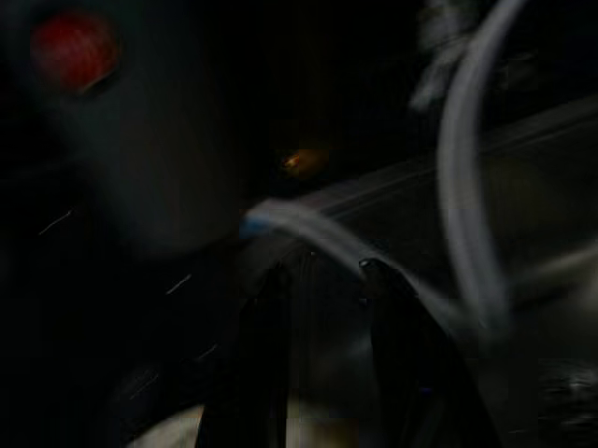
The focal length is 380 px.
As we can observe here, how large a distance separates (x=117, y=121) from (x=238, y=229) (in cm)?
11.7

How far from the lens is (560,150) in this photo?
0.370m

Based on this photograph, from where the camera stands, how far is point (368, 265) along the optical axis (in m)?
0.099

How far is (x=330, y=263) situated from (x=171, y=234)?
0.423 ft

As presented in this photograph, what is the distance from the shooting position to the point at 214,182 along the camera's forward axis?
276mm

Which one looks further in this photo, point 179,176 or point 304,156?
point 304,156

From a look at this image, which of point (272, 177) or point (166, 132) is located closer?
point (166, 132)

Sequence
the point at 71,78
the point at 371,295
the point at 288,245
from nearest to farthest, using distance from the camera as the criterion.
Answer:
the point at 371,295, the point at 71,78, the point at 288,245

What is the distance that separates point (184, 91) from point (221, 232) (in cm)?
10.9

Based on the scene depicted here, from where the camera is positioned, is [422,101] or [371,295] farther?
[422,101]

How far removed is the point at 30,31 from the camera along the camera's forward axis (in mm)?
198

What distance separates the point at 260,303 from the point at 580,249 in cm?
49.7

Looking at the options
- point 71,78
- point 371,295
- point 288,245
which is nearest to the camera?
point 371,295

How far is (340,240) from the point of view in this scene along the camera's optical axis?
322 millimetres

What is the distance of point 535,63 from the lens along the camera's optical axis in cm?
40.6

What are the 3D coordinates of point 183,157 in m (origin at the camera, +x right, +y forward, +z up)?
(-0.078, 0.252, 0.044)

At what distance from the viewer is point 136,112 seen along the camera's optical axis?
0.734 feet

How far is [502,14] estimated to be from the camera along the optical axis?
0.238 m

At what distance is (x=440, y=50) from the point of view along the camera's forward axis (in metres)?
0.347

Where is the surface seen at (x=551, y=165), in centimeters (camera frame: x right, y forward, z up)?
(24.9, 37.7, 5.7)

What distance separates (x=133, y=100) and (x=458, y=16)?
0.276m

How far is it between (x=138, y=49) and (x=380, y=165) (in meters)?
0.216

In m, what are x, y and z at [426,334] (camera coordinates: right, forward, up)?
(0.025, 0.075, -0.022)
